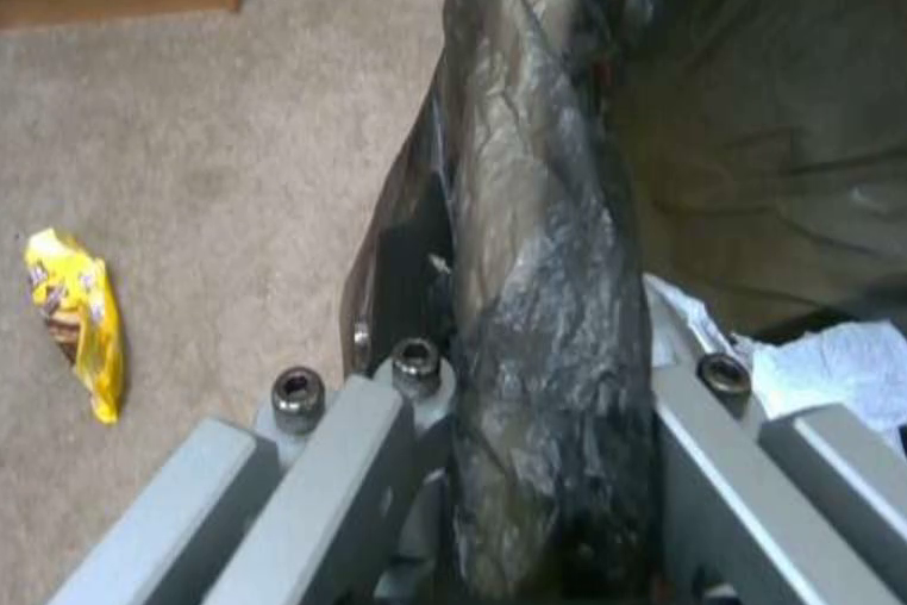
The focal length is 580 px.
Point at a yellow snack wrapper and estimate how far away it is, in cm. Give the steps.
Pixel: (70, 291)
Endpoints: (50, 334), (118, 315)
Size in pixels = √((118 - 50)² + (334 - 315)²) = 71 px
Actual size ≈ 7.3 cm
Distance = focal length × actual size / size in pixels = 580 × 7.3 / 71 = 59.6 cm
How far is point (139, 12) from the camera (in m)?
0.880
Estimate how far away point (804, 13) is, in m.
0.194
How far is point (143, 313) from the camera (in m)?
0.619
